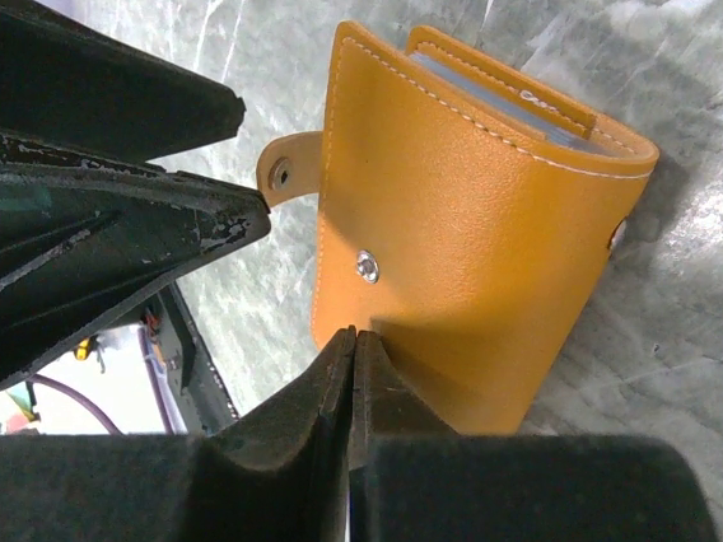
The Euclidean distance from the surface at (256, 204) to the surface at (721, 265) measures 4 inches.
The depth of the surface at (173, 187) is 5 inches.
Relative to the camera, the surface at (635, 397) sits at a depth of 4 inches.
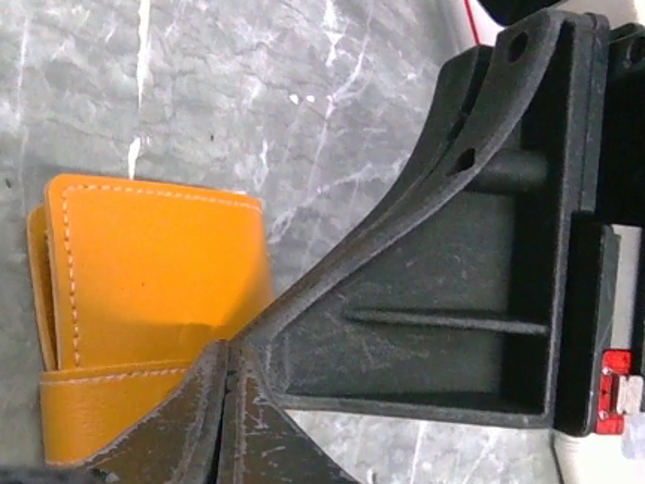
The Euclidean distance from the surface at (12, 63) to the surface at (438, 153) measures 4 inches.
The depth of the surface at (112, 321) is 6 inches.
Relative to the camera, the surface at (453, 17) sits at a depth of 15 inches.
